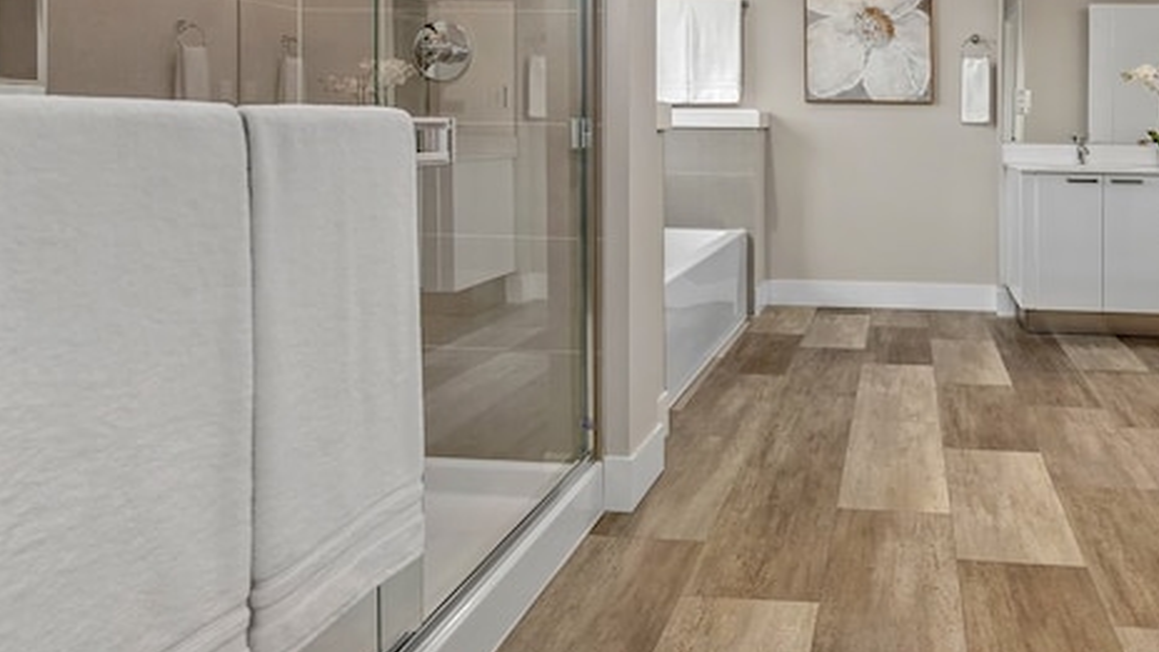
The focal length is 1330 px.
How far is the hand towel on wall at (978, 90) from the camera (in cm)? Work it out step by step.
Opposite edges: (977, 56), (976, 125)
Actual span ≈ 37.9 cm
Span in pixels = √((977 − 976)² + (125 − 56)²) = 69 px
Depth = focal length × actual span ÷ span in pixels = 1330 × 37.9 ÷ 69 = 730.5 cm
